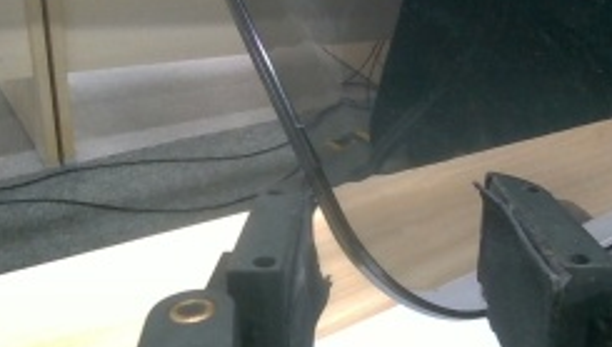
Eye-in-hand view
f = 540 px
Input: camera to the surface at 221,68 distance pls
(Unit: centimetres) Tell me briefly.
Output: Around 188cm.
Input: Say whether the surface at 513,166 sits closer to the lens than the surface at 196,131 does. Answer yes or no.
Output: yes
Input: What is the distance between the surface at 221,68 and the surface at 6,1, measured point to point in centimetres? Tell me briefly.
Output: Just about 84cm.
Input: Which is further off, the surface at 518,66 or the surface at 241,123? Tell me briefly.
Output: the surface at 241,123
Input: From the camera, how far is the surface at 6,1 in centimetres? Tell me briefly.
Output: Around 109cm.
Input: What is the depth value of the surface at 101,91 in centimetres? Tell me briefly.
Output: About 163cm.
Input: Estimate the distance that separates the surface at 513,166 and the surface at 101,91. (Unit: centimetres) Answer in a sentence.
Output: The distance is about 163cm.
